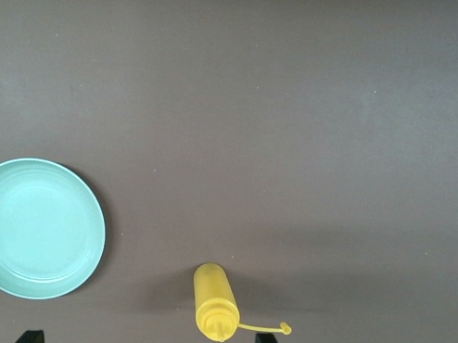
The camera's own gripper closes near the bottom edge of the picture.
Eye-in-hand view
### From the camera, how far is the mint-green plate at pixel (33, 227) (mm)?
Its depth is about 507mm.

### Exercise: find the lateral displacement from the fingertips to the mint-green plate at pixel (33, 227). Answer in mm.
Looks like 188mm left.

